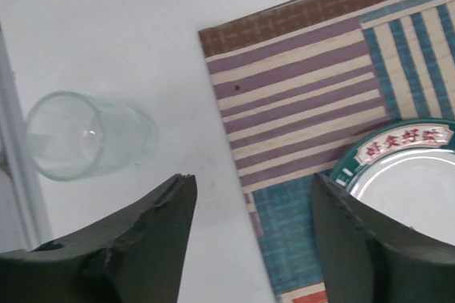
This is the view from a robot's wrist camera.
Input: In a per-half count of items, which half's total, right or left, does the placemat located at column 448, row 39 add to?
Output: right
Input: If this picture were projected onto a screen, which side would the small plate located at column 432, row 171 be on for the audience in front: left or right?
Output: right
